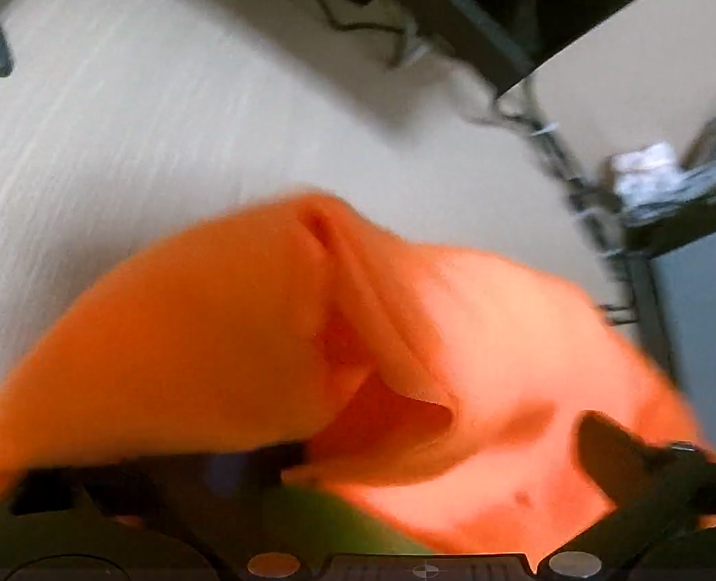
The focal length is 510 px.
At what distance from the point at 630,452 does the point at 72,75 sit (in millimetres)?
222

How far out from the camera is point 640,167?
443mm

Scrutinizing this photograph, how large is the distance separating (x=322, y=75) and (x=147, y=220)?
0.488ft

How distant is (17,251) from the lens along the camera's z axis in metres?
0.13

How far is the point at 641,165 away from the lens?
442 millimetres

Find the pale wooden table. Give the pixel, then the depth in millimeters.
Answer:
(81, 150), 158 millimeters

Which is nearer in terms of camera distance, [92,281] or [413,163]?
[92,281]

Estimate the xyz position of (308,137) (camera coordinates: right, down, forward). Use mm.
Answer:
(-26, -75, 242)

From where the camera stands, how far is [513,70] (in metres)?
0.16

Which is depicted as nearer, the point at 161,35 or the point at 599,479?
the point at 599,479

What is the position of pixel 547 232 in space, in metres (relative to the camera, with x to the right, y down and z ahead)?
(0.156, -0.049, 0.396)

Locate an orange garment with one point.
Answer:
[204, 334]

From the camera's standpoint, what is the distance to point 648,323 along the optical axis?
0.45 metres

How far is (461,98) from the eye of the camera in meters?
0.37

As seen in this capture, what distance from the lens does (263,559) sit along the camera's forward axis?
63 millimetres

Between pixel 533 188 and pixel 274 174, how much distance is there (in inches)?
10.44

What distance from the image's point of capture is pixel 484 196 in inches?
13.45

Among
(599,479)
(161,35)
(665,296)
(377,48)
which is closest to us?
(599,479)
